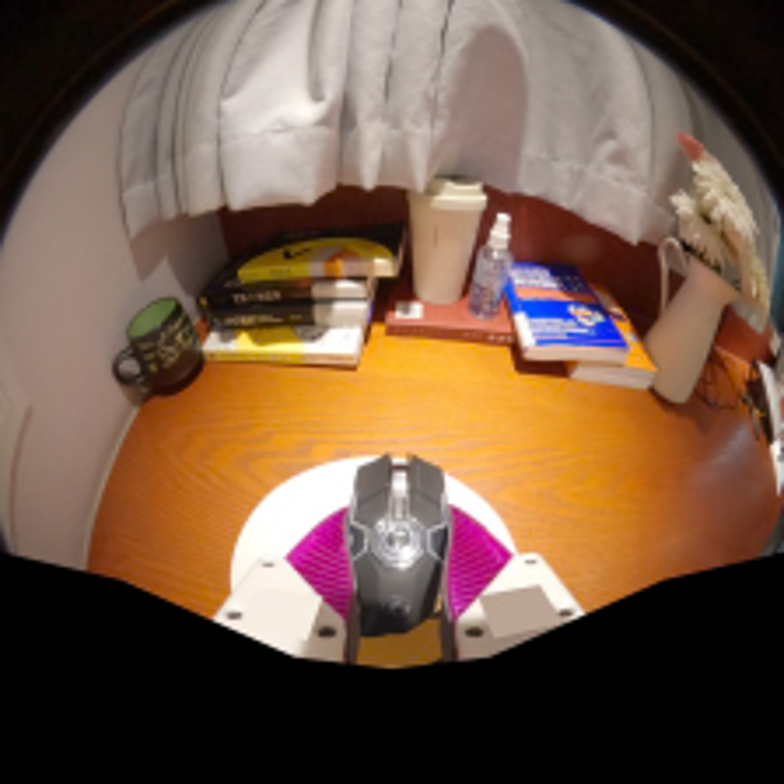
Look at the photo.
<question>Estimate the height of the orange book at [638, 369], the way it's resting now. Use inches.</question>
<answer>About 1.5 inches</answer>
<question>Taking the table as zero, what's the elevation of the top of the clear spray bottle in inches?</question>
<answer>About 5.7 inches</answer>
